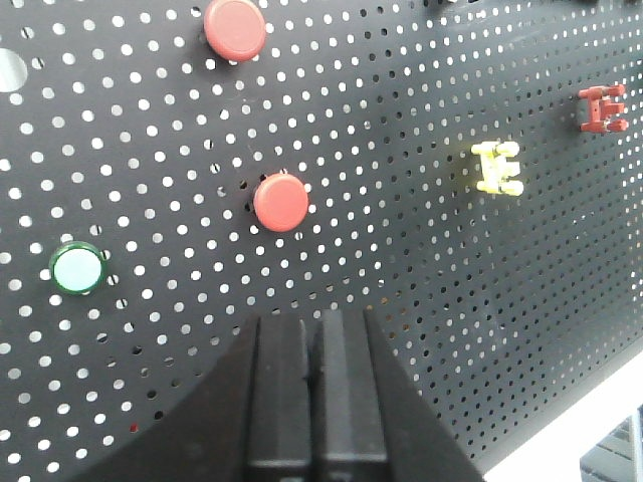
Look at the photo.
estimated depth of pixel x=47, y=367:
11 in.
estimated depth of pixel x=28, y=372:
11 in.
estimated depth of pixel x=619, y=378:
23 in.
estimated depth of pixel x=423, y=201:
16 in.
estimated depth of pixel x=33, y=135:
11 in.
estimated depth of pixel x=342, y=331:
4 in.
